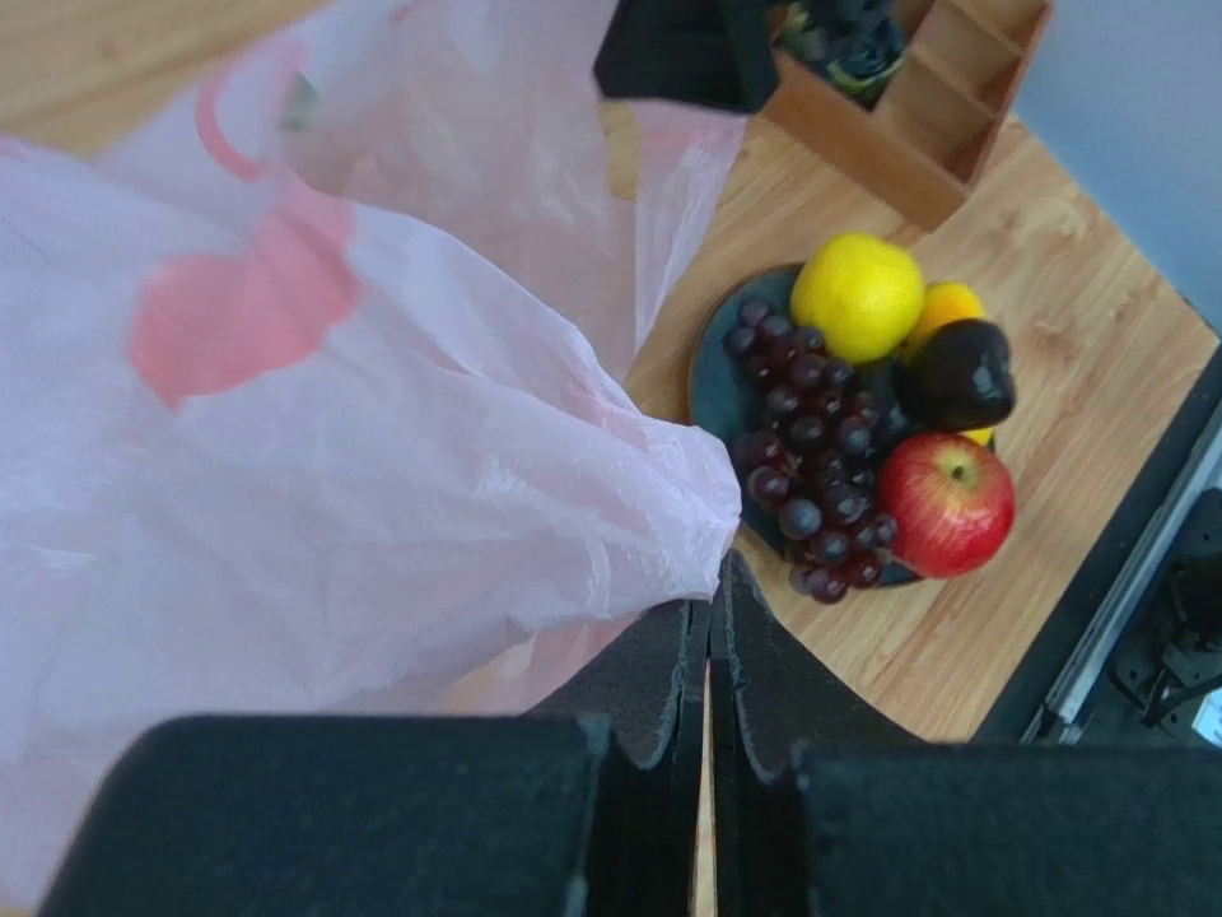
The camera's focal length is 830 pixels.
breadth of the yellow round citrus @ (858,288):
7 centimetres
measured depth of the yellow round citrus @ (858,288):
47 centimetres
